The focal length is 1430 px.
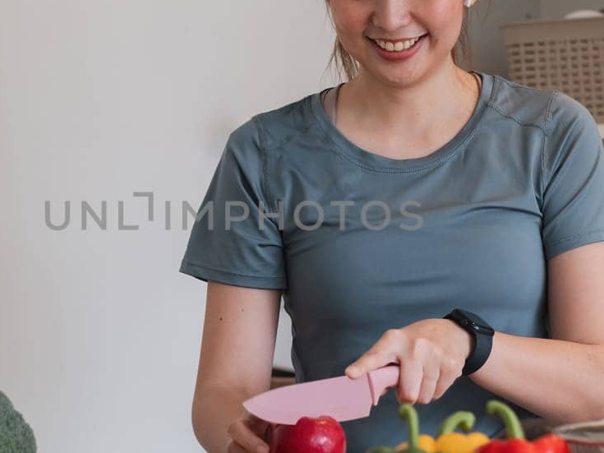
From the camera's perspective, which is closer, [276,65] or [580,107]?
[580,107]

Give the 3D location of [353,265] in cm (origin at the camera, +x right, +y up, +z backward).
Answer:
(6, -5, -171)

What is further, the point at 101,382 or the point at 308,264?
the point at 101,382

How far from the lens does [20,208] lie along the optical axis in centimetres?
266

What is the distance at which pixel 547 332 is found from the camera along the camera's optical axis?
1756 mm

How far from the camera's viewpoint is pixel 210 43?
9.01 ft

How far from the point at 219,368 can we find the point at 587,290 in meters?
0.45

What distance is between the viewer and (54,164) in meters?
2.67

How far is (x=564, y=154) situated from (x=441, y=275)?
0.20 meters

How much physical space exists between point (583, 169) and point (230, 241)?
43 cm

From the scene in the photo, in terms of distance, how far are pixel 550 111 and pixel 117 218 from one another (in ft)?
3.79

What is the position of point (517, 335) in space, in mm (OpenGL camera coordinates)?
(253, -128, -1706)

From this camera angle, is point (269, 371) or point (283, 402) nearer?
point (283, 402)

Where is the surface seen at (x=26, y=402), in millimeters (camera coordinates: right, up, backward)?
(-511, -327, -2642)

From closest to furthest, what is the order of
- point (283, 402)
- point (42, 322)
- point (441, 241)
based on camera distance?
point (283, 402) < point (441, 241) < point (42, 322)

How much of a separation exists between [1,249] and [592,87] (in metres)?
1.17

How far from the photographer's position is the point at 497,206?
170 centimetres

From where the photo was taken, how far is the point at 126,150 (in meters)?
2.70

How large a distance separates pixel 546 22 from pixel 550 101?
42.6 inches

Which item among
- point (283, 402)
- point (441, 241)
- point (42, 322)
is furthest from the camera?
point (42, 322)

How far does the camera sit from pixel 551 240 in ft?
5.61

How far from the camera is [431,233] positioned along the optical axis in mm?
1698

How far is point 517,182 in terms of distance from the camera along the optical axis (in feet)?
5.60
